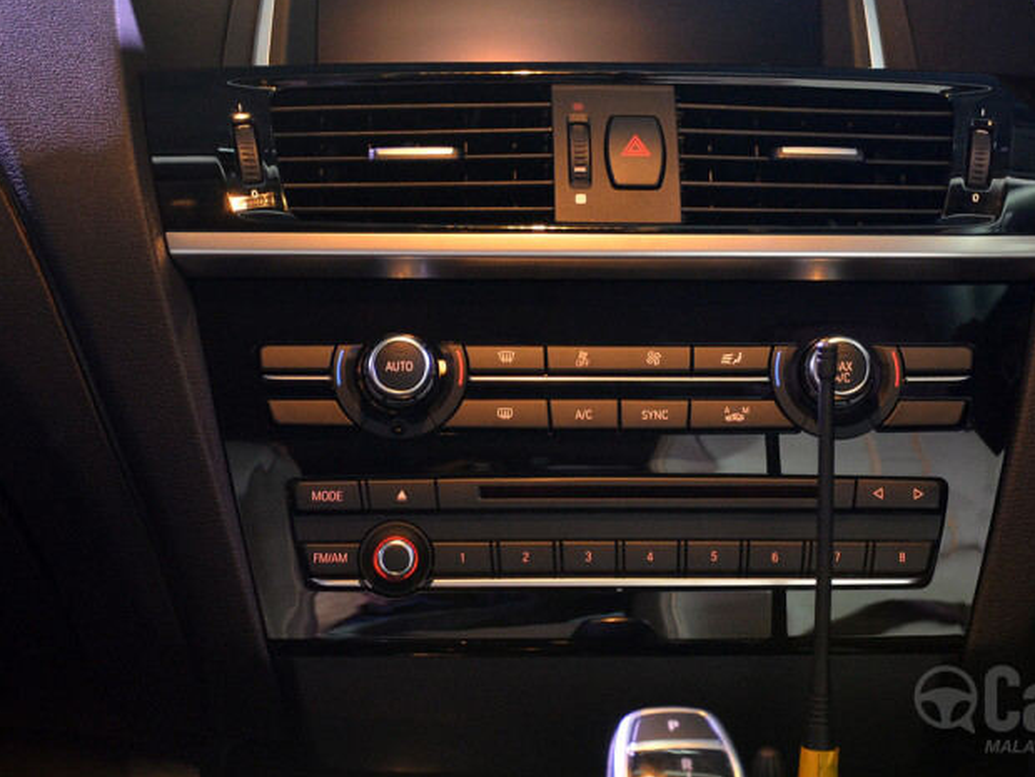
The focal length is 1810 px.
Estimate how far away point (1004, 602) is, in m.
0.620
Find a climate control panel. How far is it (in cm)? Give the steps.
Pixel: (615, 385)
Opposite edges: (269, 385), (965, 385)
Apparent size = 965 − 269 = 696 px
Physical size ≈ 22.7 cm
Distance from the camera = focal length × physical size / apparent size = 1810 × 22.7 / 696 = 59.0 cm
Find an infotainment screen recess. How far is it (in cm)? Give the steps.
Pixel: (568, 5)
Opposite edges: (318, 5), (818, 5)
Apparent size = 818 − 318 = 500 px
Physical size ≈ 17.5 cm
Distance from the camera = focal length × physical size / apparent size = 1810 × 17.5 / 500 = 63.4 cm
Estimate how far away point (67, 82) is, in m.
0.566
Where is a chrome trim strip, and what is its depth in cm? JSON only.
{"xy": [641, 248], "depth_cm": 57.2}
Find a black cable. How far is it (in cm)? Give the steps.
Pixel: (825, 562)
Opposite edges: (818, 749), (828, 345)
Apparent size = √((828 − 818)² + (749 − 345)²) = 404 px
Physical size ≈ 12.9 cm
Distance from the camera = focal length × physical size / apparent size = 1810 × 12.9 / 404 = 57.8 cm
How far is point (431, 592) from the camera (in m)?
0.608
